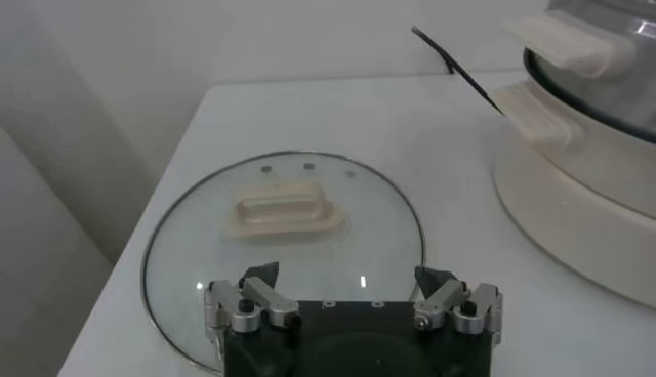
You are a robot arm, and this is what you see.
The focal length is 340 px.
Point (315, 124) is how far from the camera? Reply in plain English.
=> It's roughly 0.519 meters from the lens.
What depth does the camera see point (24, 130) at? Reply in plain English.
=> I'd estimate 0.655 meters.
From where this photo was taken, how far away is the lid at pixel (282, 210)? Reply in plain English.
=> Close to 0.325 meters.
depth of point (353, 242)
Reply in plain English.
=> I'd estimate 0.345 meters.
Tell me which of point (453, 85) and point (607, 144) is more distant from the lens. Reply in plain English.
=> The more distant is point (453, 85).
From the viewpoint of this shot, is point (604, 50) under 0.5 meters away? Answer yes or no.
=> Yes
